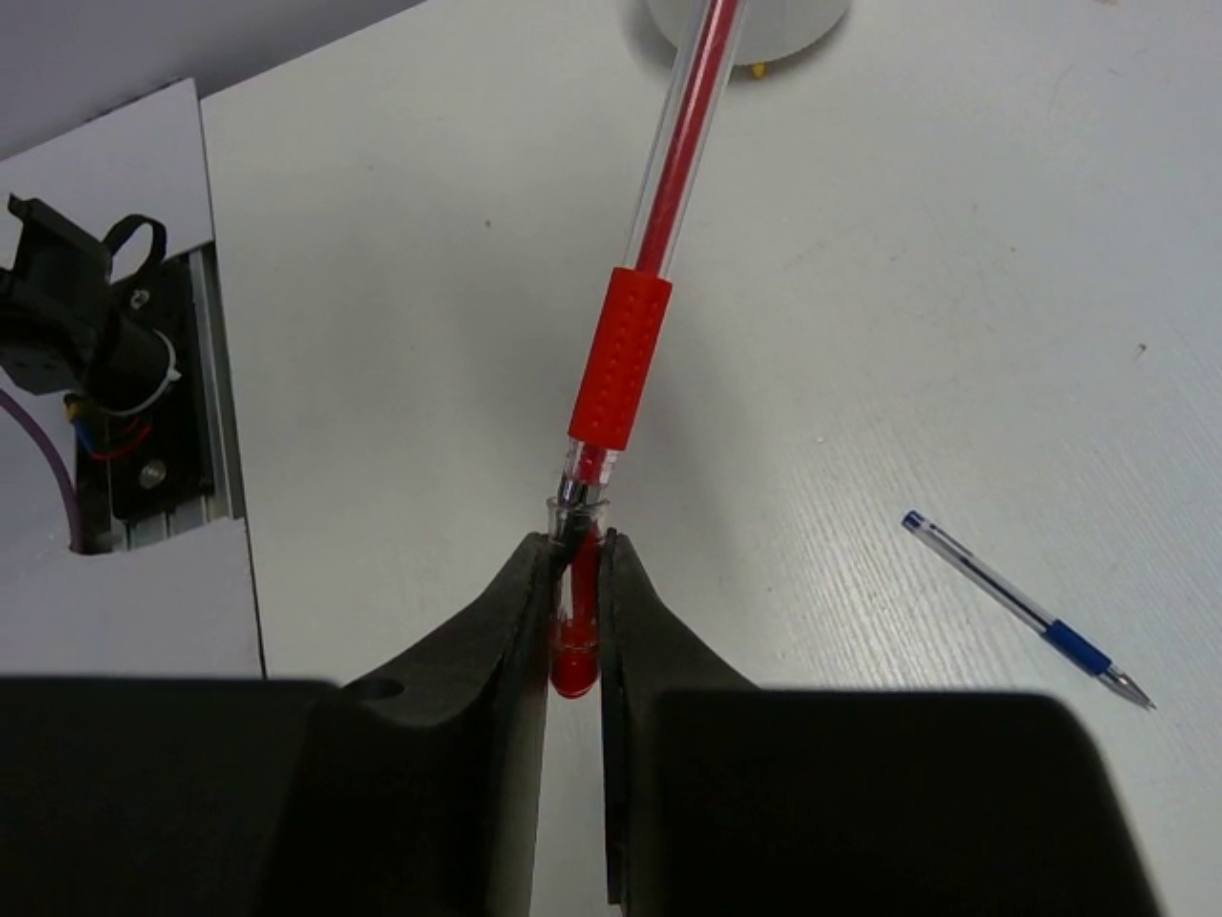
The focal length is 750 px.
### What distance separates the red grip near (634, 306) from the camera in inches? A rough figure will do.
5 inches.

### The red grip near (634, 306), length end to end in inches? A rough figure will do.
1 inch.

